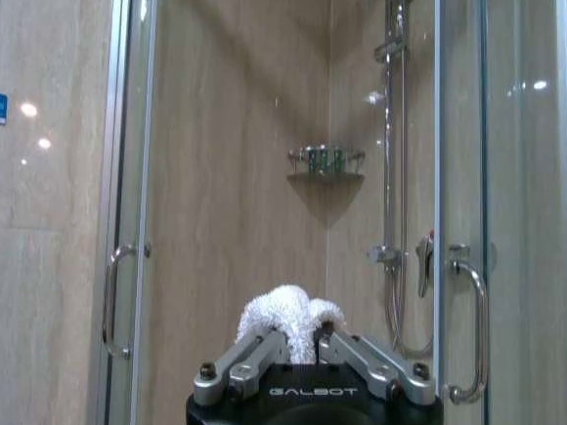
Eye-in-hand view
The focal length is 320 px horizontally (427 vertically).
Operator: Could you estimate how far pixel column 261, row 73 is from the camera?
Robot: 117.6 cm
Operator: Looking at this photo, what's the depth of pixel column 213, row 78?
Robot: 109.6 cm
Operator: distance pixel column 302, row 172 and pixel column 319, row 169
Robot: 6.6 cm
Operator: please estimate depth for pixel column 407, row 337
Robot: 102.9 cm
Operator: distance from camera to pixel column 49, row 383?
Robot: 83.5 cm
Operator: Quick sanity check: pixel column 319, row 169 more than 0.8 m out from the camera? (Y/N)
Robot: Y
